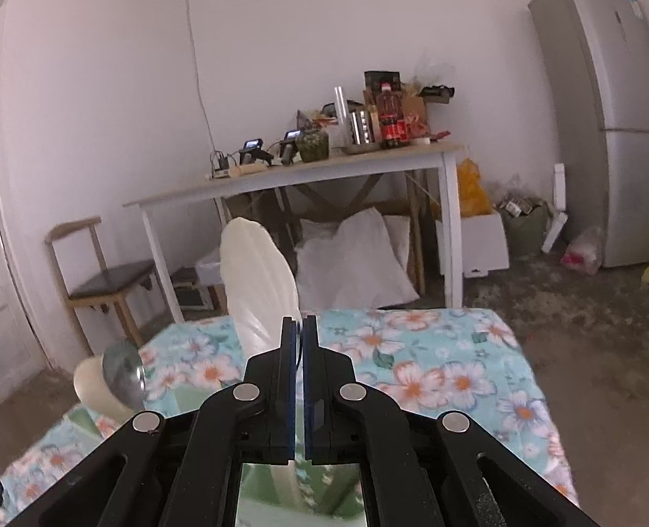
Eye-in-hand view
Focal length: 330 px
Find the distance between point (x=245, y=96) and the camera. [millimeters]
2065
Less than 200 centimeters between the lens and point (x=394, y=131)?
yes
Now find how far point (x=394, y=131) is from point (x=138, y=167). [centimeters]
145.8
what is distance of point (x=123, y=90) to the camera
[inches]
58.5
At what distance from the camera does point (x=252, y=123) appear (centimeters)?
211.4
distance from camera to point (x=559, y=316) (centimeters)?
108.1
